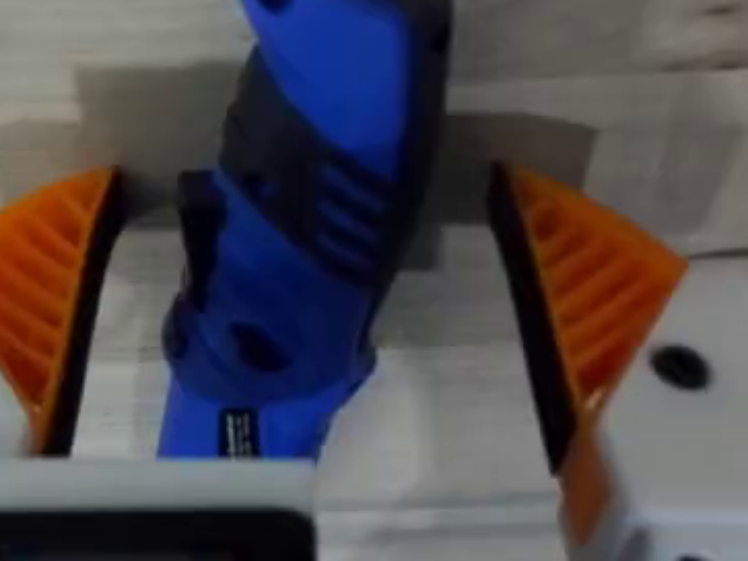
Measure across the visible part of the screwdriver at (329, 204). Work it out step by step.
True size: about 5.8 cm
Edge pixels: (188, 172), (414, 224)
Size in the image = sqrt((414 - 188)^2 + (224 - 172)^2) = 232 px
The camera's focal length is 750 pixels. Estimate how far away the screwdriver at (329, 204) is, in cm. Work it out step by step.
Depth = focal length * true size / size in the image = 750 * 5.8 / 232 = 18.8 cm
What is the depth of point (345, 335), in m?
0.192
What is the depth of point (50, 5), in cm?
17.2
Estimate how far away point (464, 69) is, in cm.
18.2
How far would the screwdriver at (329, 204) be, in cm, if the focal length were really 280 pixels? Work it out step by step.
Depth = focal length * true size / size in the image = 280 * 5.8 / 232 = 7.0 cm
